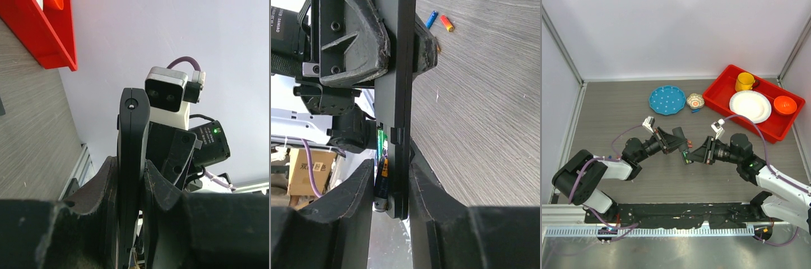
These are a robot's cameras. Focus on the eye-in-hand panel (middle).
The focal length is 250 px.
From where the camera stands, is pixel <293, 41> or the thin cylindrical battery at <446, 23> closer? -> pixel <293, 41>
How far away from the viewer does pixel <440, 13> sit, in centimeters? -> 45.2 cm
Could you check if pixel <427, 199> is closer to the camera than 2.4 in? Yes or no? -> no
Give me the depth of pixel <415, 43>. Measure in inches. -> 4.6 in
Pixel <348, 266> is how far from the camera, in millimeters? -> 67 mm
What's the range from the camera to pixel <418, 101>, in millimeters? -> 482 mm
